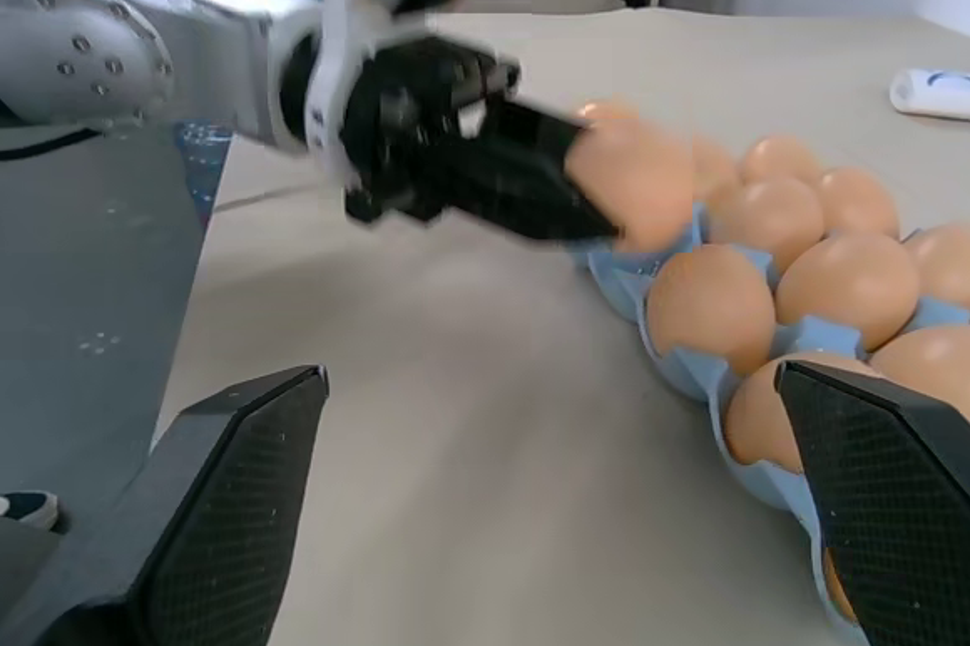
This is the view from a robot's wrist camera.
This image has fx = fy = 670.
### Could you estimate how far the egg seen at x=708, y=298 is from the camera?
20.8 cm

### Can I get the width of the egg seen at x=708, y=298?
4.0 cm

